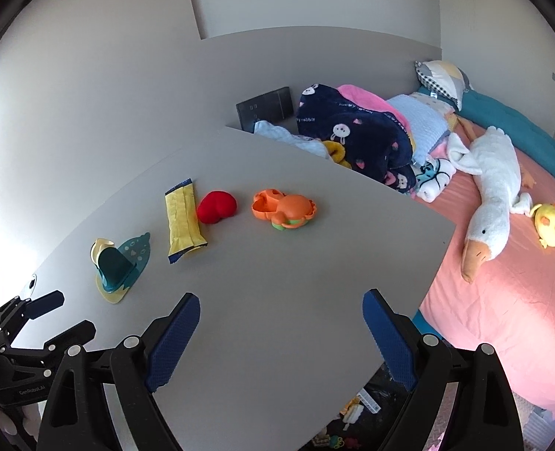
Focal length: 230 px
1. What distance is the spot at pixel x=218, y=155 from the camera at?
15.1 in
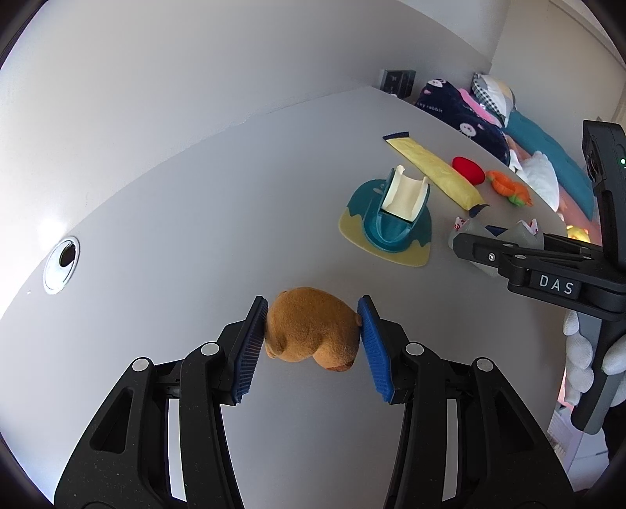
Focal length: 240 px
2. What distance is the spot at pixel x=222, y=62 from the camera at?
7.4 in
